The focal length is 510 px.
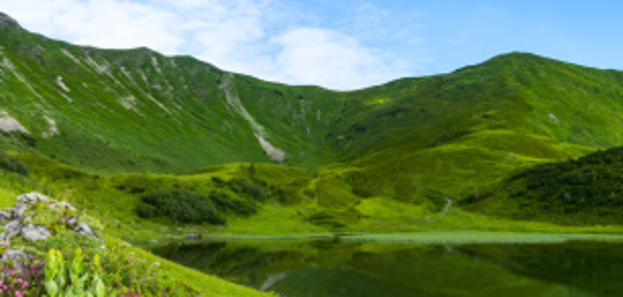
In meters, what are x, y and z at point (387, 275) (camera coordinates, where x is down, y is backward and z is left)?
(19.35, -75.76, -11.78)

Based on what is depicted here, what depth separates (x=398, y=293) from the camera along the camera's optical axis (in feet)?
202

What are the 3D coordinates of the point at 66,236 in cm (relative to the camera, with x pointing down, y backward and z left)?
(225, -1305, 604)

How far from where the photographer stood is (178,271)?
33.6 metres

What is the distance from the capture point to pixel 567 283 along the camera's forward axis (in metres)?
67.0

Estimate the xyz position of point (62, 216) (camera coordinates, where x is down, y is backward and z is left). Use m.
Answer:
(2.29, -17.19, 8.07)

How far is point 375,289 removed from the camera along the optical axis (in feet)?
211

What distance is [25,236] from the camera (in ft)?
47.4

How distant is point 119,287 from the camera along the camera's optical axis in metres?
11.0

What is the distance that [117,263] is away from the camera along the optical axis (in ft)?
40.1

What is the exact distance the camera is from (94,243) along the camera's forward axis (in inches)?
520

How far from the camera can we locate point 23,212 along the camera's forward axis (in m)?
17.2
